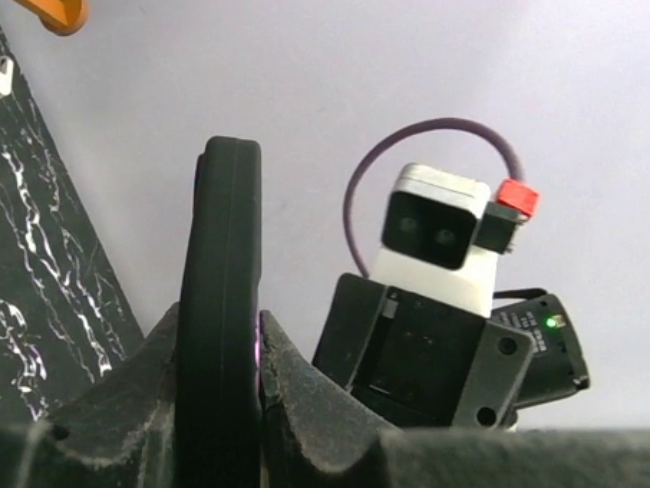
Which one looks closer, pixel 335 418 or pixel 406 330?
pixel 335 418

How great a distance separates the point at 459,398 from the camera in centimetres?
27.4

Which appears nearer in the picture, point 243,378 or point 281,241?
point 243,378

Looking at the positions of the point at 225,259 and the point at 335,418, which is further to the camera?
the point at 225,259

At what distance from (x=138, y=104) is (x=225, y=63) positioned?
0.390ft

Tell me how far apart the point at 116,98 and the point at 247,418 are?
71.0 centimetres

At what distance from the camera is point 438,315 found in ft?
0.974

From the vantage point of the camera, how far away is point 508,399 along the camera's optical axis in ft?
0.892

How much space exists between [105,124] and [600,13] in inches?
22.08

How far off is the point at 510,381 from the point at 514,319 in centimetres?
10.0

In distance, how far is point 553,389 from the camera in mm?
361

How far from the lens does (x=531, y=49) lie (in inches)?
27.38

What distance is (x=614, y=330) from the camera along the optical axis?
2.624ft

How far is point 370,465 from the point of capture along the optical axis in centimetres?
3.7

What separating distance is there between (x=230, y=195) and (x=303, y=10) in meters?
0.629

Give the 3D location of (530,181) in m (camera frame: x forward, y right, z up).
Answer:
(0.743, 0.229, 0.071)

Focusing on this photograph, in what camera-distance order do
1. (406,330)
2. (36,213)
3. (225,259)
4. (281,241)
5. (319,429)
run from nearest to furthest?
(319,429) → (225,259) → (406,330) → (36,213) → (281,241)

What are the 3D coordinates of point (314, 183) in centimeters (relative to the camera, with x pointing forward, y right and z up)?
(75.4, -1.5, 7.3)

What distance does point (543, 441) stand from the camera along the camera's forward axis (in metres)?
0.036

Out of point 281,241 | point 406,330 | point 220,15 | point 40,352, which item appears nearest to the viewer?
point 406,330

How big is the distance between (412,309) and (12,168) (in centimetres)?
48.8

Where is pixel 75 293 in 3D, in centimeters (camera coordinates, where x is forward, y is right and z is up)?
(65.2, -27.5, -5.4)

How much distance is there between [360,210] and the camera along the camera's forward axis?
761 millimetres
